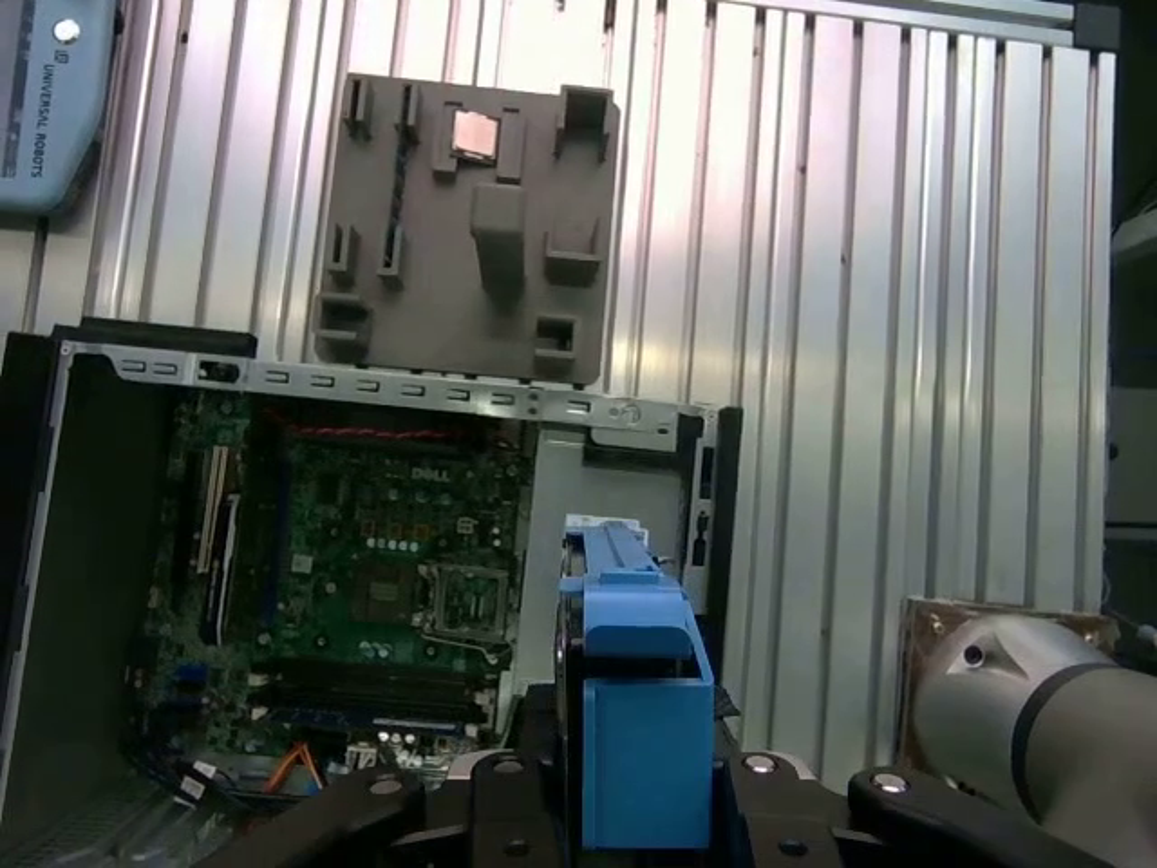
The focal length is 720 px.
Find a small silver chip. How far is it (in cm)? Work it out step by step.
Pixel: (476, 131)
Edges: (473, 160), (477, 113)
Size in the image = sqrt((477 - 473)**2 + (160 - 113)**2) = 47 px
Real size ~ 3.5 cm
Depth = focal length * real size / size in the image = 720 * 3.5 / 47 = 53.6 cm
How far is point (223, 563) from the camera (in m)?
0.420
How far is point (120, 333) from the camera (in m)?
0.364
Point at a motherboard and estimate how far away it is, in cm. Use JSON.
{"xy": [331, 606], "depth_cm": 49.1}
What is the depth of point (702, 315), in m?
0.545
